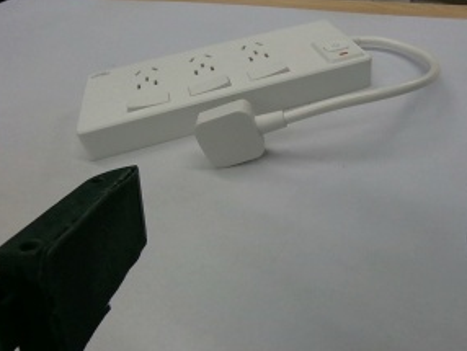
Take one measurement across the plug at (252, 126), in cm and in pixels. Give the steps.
Real size ≈ 5.2 cm
Endpoints: (199, 144), (283, 116)
Size in the image = √((283 - 199)² + (144 - 116)²) = 89 px
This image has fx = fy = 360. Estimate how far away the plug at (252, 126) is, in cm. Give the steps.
Depth = focal length · real size / size in the image = 360 · 5.2 / 89 = 21.0 cm
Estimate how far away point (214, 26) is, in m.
0.404
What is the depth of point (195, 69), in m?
0.276
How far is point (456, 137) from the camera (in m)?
0.222
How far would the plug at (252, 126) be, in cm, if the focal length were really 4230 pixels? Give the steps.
Depth = focal length · real size / size in the image = 4230 · 5.2 / 89 = 247.1 cm
